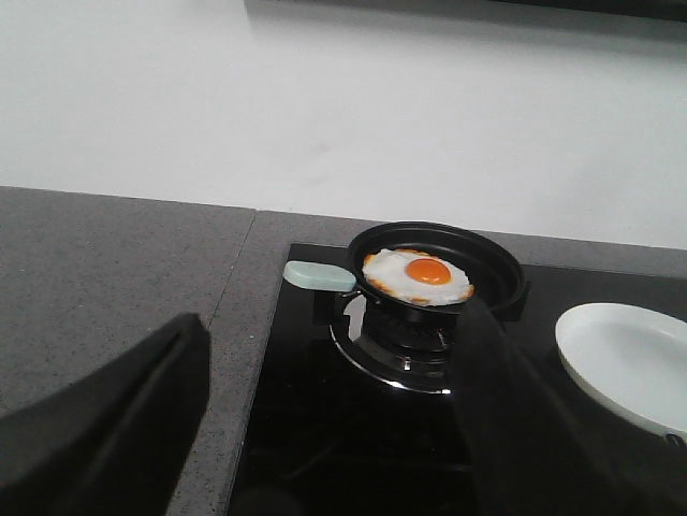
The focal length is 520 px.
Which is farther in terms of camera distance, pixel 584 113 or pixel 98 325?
pixel 584 113

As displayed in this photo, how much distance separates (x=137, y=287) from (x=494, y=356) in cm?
53.5

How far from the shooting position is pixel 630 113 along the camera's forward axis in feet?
2.302

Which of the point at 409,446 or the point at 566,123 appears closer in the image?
the point at 409,446

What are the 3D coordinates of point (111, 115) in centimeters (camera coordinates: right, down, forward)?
(-31.3, -15.9, 71.2)

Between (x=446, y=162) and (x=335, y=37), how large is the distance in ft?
0.742

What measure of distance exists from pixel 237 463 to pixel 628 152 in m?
0.644

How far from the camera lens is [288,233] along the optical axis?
716mm

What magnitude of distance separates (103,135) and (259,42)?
0.833ft

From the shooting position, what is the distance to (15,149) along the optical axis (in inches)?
28.98

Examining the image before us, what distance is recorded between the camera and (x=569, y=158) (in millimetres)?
733

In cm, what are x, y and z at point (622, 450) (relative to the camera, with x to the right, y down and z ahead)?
(3.9, 3.0, 7.4)

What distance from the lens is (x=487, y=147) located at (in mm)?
727

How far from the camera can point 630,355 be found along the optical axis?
1.751 feet

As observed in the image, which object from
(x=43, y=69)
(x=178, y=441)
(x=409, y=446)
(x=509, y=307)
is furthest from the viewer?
(x=43, y=69)

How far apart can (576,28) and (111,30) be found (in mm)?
576

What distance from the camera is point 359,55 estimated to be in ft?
2.206

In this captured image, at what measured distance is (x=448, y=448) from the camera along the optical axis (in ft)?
1.344

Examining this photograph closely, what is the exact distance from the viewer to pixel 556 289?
64.4cm

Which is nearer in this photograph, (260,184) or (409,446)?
(409,446)

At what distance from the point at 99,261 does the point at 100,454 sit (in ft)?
1.955

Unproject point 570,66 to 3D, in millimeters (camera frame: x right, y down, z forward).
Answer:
(287, -213, 674)

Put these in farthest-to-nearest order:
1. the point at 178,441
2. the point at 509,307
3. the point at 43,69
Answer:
the point at 43,69 > the point at 509,307 > the point at 178,441
